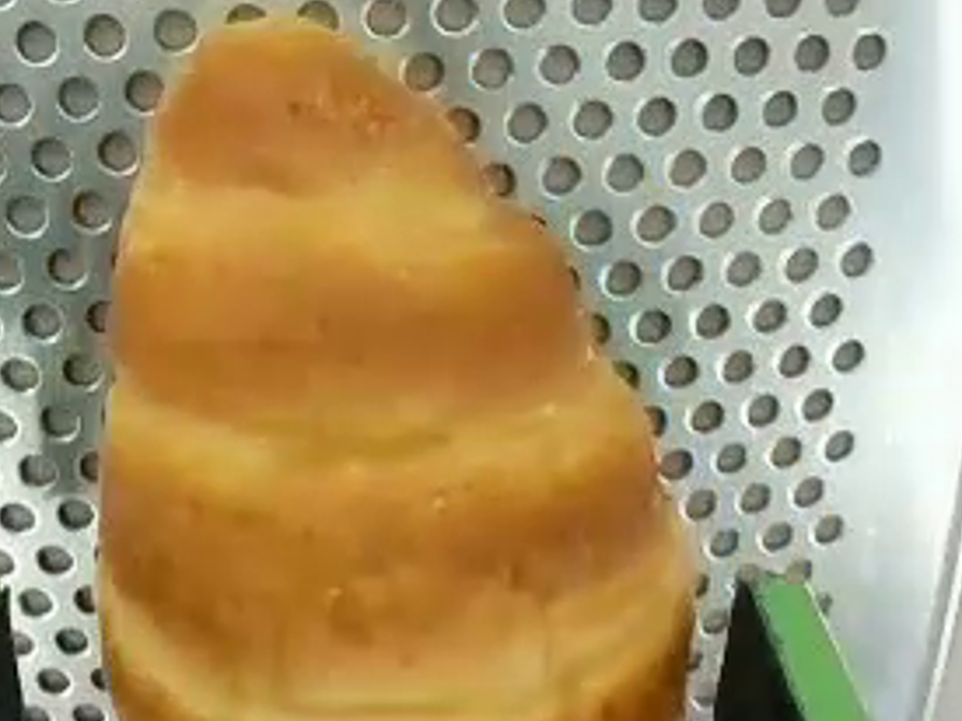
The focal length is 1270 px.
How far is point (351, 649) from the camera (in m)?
0.117
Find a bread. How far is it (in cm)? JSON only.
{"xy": [383, 502], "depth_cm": 11.8}
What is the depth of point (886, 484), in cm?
17.1
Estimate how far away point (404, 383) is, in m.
0.118
